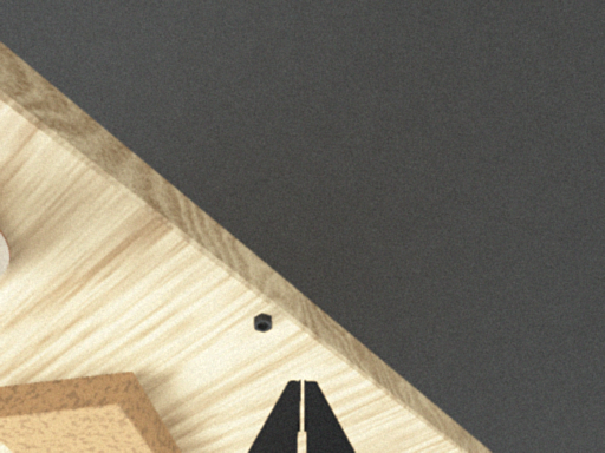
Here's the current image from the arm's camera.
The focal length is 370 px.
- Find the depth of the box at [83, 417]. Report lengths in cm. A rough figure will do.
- 21 centimetres
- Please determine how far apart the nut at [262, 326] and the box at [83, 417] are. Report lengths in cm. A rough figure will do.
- 11 centimetres
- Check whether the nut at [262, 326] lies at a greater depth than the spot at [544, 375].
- no
